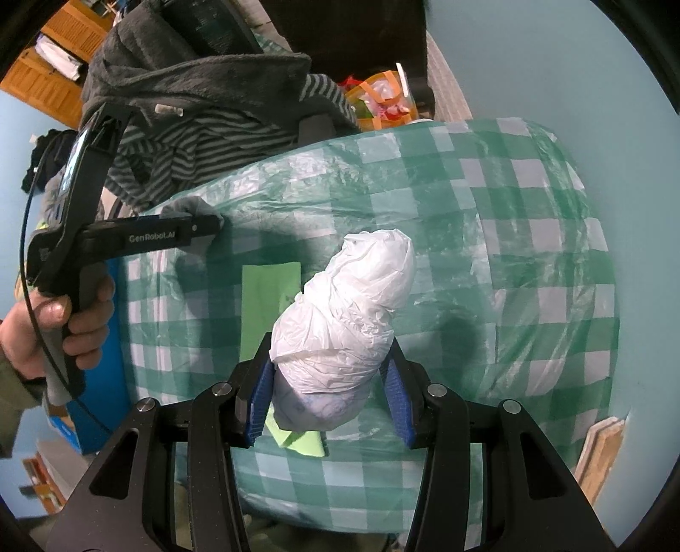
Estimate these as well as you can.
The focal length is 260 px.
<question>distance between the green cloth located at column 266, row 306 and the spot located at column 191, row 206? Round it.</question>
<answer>About 12 cm.</answer>
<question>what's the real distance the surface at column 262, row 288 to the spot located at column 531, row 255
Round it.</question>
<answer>About 23 cm.</answer>
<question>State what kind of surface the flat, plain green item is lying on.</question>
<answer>It is lying on a green and white checked table covering.</answer>
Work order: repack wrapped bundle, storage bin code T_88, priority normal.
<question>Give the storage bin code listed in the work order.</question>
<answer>T_88</answer>
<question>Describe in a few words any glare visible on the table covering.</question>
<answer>Soft, shiny reflections on its wrinkles</answer>
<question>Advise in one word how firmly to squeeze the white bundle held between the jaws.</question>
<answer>Gently</answer>
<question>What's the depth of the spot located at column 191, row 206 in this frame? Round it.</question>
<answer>About 22 cm.</answer>
